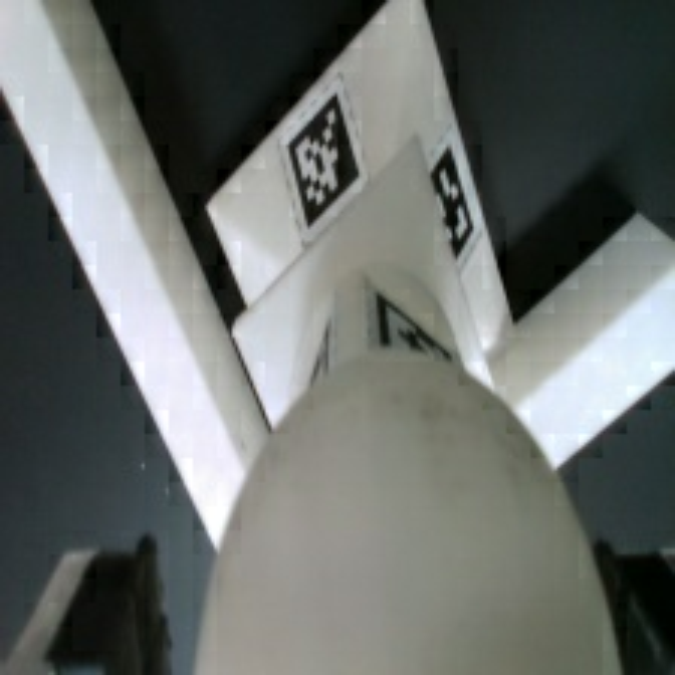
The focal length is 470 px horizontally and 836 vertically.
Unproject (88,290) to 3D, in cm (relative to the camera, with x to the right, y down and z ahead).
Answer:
(-10.1, -0.9, 19.0)

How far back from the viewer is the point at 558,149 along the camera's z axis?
17.9 centimetres

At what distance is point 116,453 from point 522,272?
175mm

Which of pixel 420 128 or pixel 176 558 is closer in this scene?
pixel 420 128

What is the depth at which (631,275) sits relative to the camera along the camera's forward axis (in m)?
0.167

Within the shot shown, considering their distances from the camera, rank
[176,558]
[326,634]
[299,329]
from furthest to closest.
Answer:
[176,558], [299,329], [326,634]

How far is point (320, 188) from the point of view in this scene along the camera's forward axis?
0.161 metres

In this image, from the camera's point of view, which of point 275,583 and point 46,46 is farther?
point 46,46

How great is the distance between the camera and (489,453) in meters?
0.059

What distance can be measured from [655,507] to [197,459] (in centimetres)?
19.7

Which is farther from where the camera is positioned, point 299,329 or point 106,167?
point 106,167

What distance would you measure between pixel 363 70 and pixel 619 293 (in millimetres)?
99

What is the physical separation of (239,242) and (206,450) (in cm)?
4.4

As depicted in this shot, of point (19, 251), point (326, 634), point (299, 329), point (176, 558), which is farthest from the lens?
point (176, 558)

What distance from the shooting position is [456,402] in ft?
0.200

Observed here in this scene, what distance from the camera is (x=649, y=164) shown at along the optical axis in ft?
0.592

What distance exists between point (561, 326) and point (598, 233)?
3.0cm

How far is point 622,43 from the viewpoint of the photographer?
17.1cm

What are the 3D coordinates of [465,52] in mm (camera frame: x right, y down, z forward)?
(44, -57, 172)

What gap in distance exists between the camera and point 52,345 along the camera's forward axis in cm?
19.5

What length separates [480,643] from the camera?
0.167 feet

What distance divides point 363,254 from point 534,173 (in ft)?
0.303

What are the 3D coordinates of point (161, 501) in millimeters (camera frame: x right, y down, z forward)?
(-80, 42, 210)
